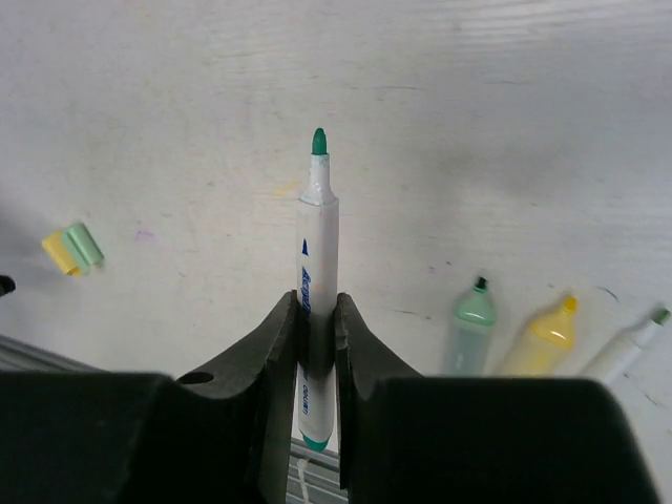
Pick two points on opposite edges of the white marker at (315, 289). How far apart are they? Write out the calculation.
Actual span ≈ 1.2 cm
Edge pixels: (297, 289), (336, 289)
Apparent span = 336 - 297 = 39 px
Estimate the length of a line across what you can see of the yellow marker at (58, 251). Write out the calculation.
Actual span ≈ 4.1 cm
Edge pixels: (50, 235), (69, 274)
Apparent span = √((69 - 50)² + (274 - 235)²) = 43 px
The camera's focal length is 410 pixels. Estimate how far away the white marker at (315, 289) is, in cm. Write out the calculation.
Depth = focal length · actual span / apparent span = 410 · 1.2 / 39 = 12.6 cm
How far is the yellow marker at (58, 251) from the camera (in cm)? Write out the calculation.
Depth = focal length · actual span / apparent span = 410 · 4.1 / 43 = 39.1 cm
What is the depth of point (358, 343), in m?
0.098
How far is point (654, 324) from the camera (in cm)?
19.8
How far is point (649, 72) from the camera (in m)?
0.162
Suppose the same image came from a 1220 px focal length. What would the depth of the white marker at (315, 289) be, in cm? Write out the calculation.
Depth = focal length · actual span / apparent span = 1220 · 1.2 / 39 = 37.5 cm
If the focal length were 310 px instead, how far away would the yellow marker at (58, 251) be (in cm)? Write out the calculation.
Depth = focal length · actual span / apparent span = 310 · 4.1 / 43 = 29.6 cm
